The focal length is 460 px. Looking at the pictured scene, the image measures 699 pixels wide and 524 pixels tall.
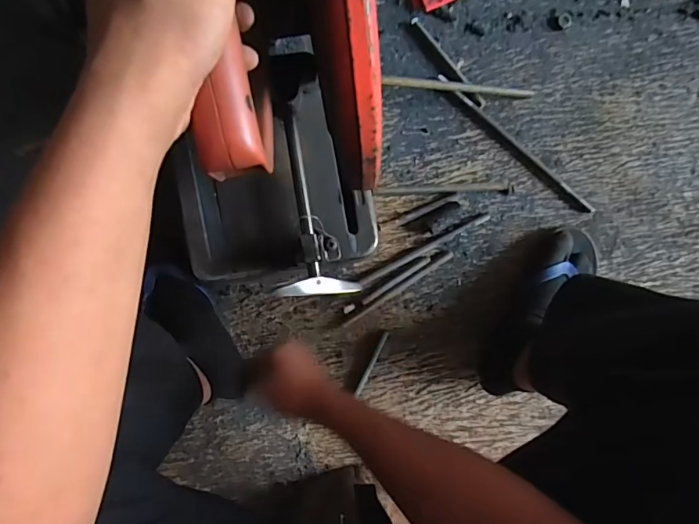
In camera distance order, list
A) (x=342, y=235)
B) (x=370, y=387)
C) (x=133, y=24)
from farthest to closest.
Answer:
1. (x=370, y=387)
2. (x=342, y=235)
3. (x=133, y=24)

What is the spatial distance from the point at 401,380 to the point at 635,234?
41.3 cm

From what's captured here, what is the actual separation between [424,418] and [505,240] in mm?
293

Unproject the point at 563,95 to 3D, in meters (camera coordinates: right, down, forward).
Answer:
(0.315, -0.243, 0.709)

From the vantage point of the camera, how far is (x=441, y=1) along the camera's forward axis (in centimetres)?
69.6

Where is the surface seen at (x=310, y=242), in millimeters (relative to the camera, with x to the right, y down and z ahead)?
(-48, -21, 555)

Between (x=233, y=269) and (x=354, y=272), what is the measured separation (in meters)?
0.178

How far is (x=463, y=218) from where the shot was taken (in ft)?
2.236

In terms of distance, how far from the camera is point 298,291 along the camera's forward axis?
56.6cm

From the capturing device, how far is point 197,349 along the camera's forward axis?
2.036 ft

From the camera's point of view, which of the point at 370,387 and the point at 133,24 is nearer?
the point at 133,24

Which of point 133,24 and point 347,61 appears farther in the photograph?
point 347,61

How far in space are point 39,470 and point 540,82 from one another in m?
0.757

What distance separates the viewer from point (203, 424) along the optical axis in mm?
658

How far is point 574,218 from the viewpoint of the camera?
69.4 cm

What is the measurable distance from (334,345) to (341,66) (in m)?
0.450

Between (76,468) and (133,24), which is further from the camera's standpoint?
(133,24)

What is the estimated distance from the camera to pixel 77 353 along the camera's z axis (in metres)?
0.171

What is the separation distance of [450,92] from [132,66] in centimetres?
58.5

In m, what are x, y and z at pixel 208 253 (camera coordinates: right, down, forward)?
(-0.188, -0.009, 0.608)

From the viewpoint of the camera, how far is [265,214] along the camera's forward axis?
614 mm

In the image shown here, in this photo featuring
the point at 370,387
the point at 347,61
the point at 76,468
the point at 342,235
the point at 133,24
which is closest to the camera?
the point at 76,468

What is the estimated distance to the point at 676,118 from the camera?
28.15 inches
